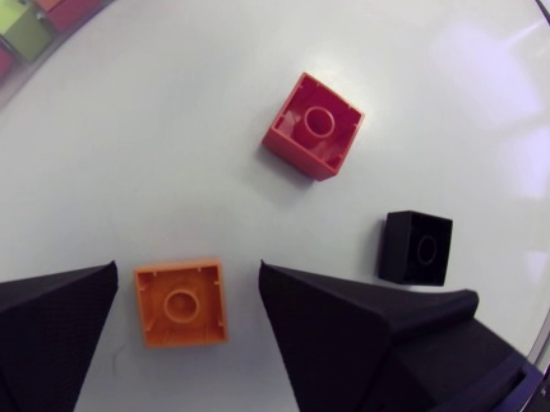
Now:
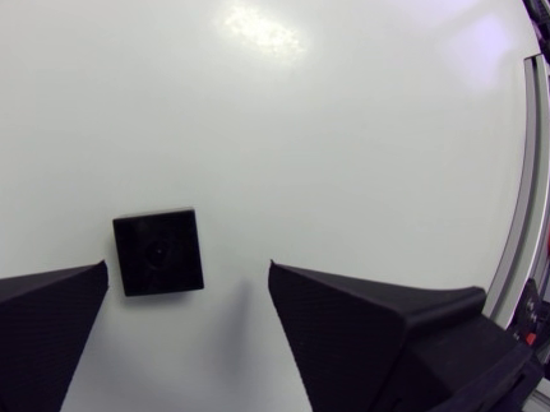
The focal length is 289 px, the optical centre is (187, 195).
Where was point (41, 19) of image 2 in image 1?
[316, 8]
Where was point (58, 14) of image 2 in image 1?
[333, 13]
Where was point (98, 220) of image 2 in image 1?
[361, 212]
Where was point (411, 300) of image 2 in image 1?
on the gripper
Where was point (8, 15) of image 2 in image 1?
out of view
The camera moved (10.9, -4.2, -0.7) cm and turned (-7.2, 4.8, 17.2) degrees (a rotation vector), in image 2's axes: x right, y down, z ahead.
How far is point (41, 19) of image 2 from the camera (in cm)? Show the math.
Match in image 1: (316, 8)
Lens distortion: too large to triangulate
Depth by eye ≈ 12.6 cm
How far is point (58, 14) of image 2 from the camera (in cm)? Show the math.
Match in image 1: (333, 13)
Lens distortion: too large to triangulate
Depth by eye ≈ 12.6 cm
